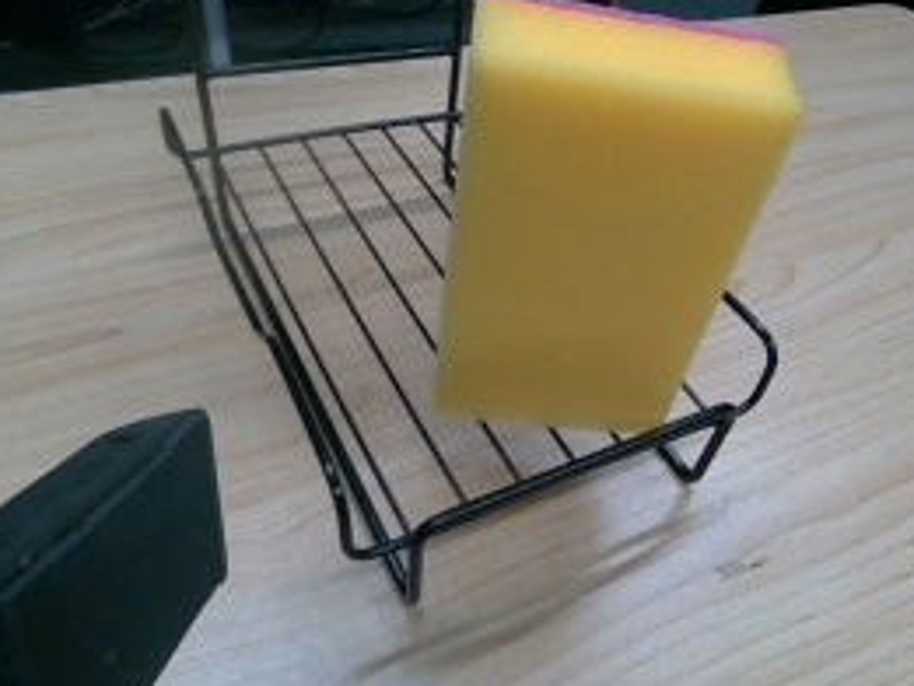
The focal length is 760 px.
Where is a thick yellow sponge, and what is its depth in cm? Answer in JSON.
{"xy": [632, 110], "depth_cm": 15.3}
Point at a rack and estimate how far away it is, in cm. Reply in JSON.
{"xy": [327, 201], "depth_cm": 34.2}
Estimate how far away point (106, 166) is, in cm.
33.7
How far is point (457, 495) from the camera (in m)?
0.250
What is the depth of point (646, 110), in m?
0.153
